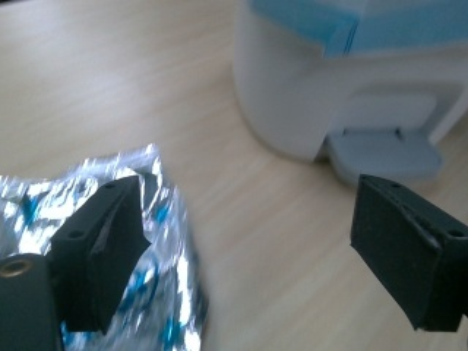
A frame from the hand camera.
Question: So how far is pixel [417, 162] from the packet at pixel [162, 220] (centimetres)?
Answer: About 15.9cm.

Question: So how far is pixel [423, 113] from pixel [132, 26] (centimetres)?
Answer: About 30.5cm.

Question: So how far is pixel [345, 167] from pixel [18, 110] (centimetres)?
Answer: About 25.6cm.

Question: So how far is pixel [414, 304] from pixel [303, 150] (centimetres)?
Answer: About 16.2cm.

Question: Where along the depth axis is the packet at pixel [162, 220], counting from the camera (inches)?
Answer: About 6.9in.

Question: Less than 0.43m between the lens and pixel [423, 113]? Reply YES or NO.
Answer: YES.

